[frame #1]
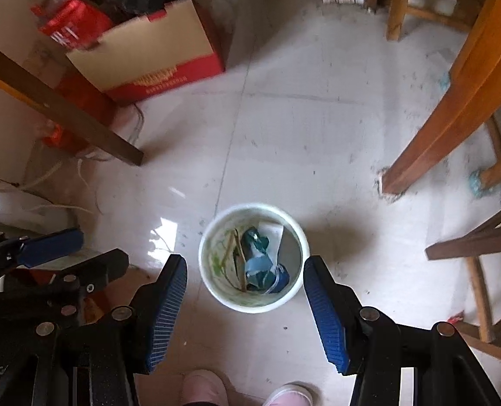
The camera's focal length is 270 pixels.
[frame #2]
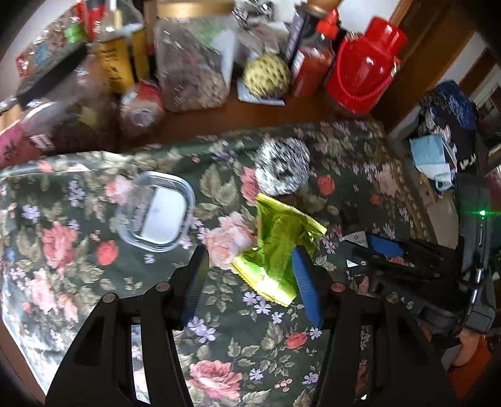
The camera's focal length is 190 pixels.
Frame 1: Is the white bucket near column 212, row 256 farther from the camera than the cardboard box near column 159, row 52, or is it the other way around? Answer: It's the cardboard box.
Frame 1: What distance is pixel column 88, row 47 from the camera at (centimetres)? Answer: 49.1 centimeters, roughly.
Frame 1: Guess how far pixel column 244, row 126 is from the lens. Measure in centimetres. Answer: Maybe 66.7 centimeters.
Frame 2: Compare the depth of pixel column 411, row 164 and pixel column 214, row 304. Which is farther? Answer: My answer is pixel column 411, row 164.
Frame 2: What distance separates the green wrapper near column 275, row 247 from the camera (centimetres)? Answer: Its depth is about 15.1 centimeters.
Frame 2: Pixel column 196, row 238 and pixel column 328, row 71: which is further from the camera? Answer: Farther: pixel column 328, row 71
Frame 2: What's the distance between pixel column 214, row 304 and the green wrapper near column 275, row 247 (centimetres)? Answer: About 7.3 centimeters.
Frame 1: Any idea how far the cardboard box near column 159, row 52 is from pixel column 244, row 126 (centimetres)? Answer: Around 29.8 centimeters, point to point.
